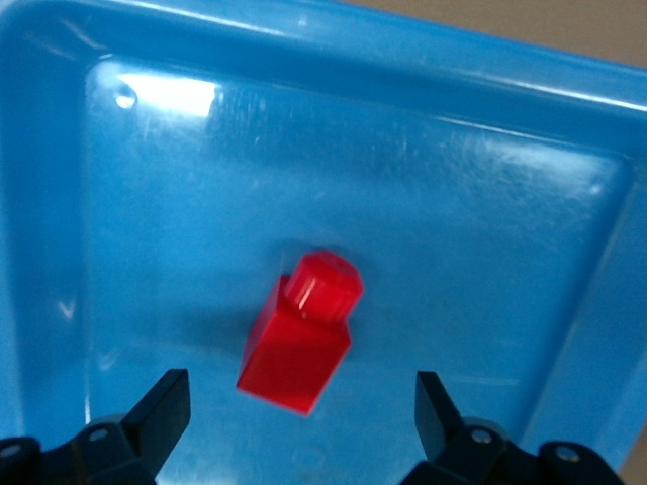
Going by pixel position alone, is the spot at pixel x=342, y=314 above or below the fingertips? Above.
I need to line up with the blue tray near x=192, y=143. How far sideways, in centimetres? Left: 3.9 centimetres.
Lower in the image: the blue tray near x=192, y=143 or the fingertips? The fingertips.
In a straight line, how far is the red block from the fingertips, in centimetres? 3.2 centimetres.
